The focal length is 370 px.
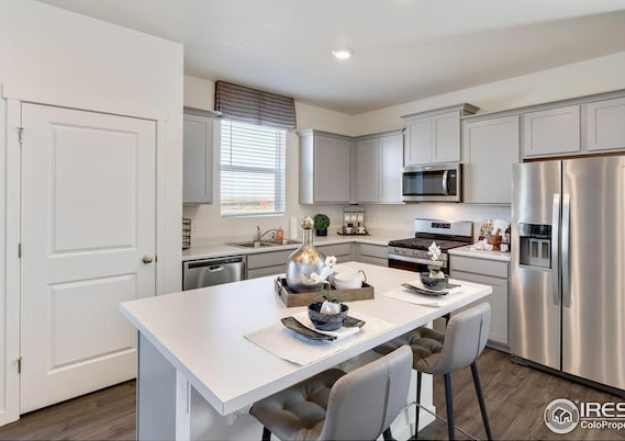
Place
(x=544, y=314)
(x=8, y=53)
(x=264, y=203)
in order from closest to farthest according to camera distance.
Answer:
(x=8, y=53)
(x=544, y=314)
(x=264, y=203)

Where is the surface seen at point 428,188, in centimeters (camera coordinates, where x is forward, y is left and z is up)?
(399, -129, 36)

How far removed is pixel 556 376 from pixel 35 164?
156 inches

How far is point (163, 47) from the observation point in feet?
9.29

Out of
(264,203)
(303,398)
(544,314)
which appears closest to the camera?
(303,398)

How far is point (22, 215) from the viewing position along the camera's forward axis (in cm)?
232

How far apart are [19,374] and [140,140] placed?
169 cm

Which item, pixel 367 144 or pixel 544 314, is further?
pixel 367 144

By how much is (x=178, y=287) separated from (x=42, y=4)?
6.89 feet

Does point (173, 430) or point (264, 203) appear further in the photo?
point (264, 203)

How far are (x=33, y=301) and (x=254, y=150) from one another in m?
2.59

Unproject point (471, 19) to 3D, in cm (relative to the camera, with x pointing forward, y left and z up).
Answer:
(244, -109, 138)

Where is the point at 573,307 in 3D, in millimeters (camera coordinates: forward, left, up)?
(2637, -1940, -647)

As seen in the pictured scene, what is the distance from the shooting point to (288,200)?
462 centimetres

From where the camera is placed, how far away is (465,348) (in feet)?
5.25

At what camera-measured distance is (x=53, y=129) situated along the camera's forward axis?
241 centimetres

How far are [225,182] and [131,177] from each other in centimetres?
144

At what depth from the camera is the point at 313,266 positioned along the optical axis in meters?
1.76

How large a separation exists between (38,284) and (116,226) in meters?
0.57

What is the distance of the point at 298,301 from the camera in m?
1.71

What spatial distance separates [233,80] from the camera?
3.85 metres

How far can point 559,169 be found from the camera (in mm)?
2648

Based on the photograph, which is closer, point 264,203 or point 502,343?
point 502,343
